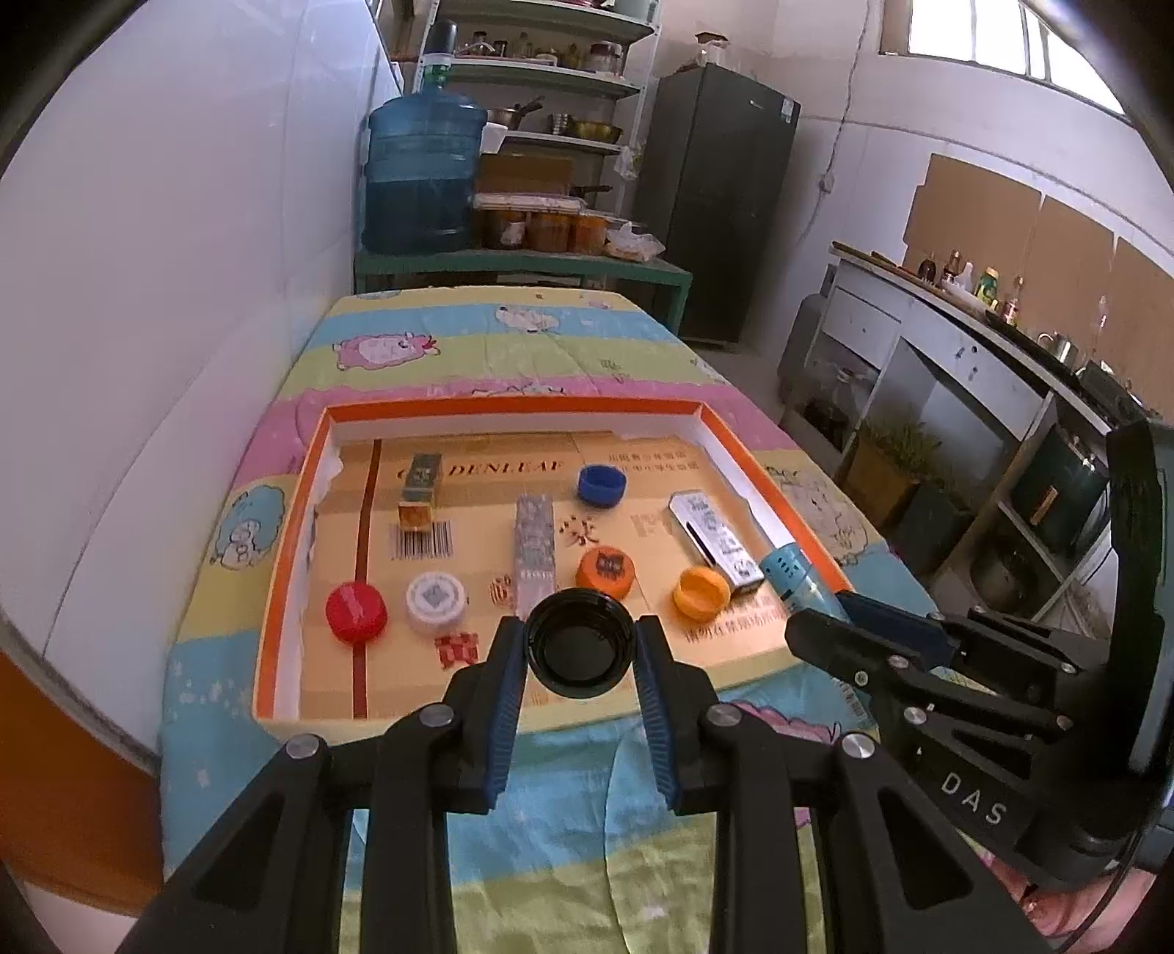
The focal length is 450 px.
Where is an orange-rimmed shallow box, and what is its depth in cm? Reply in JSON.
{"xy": [512, 406], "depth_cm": 32.0}
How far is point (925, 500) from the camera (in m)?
1.01
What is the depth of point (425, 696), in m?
0.18
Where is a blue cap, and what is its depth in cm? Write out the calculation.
Pixel: (600, 484)
Edge pixels: (577, 483), (625, 489)
Apparent span = sqrt((625 - 577)**2 + (489 - 483)**2) = 48 px
Physical span ~ 3.0 cm
Depth = focal length * physical span / apparent span = 450 * 3.0 / 48 = 28.1 cm
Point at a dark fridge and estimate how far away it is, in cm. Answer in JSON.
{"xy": [715, 197], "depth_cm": 161.6}
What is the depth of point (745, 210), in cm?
168.7
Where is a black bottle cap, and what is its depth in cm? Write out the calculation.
Pixel: (580, 647)
Edge pixels: (579, 587), (582, 699)
Apparent span = sqrt((582 - 579)**2 + (699 - 587)**2) = 112 px
Physical span ~ 3.1 cm
Depth = focal length * physical span / apparent span = 450 * 3.1 / 112 = 12.5 cm
